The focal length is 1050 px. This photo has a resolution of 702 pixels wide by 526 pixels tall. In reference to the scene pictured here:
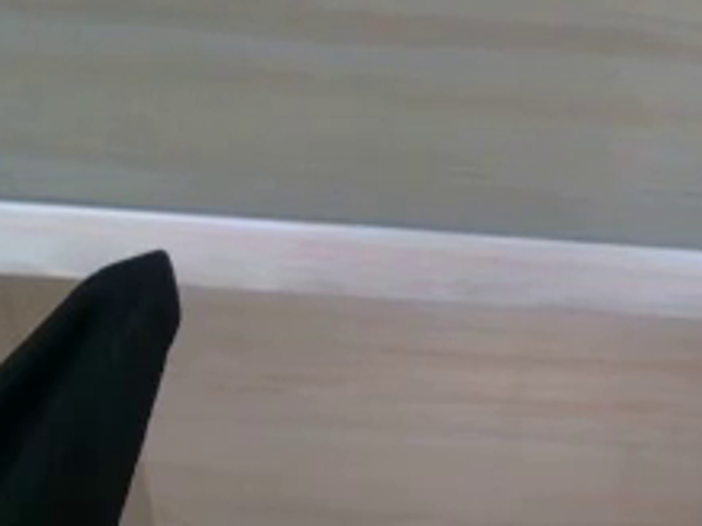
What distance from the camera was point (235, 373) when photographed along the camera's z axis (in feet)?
2.73

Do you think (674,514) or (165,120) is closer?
(165,120)

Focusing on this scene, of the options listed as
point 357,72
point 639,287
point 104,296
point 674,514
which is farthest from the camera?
point 674,514

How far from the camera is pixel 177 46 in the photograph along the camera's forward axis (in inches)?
11.12

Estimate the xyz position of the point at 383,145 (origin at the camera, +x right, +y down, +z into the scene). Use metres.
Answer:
(0.008, -0.027, 0.239)

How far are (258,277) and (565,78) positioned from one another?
0.10m

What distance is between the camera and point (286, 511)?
0.93 meters

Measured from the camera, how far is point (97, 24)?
0.29 m

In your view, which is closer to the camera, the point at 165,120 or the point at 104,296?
the point at 104,296

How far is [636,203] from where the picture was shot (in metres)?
0.22

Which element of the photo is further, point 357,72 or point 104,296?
point 357,72

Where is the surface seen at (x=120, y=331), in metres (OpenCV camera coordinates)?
(-0.024, 0.008, 0.113)

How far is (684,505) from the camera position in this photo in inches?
34.28

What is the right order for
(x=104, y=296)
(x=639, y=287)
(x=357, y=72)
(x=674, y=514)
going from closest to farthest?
(x=104, y=296) → (x=639, y=287) → (x=357, y=72) → (x=674, y=514)

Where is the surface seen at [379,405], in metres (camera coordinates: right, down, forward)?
(0.026, 0.117, 0.839)

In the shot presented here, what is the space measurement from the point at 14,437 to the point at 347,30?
0.697 feet

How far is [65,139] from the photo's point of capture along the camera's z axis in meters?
0.24

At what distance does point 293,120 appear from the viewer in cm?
24.8

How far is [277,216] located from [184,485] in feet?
2.45

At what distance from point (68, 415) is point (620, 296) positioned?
0.460 feet

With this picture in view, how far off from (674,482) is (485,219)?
0.72m

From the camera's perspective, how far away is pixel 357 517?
925 mm
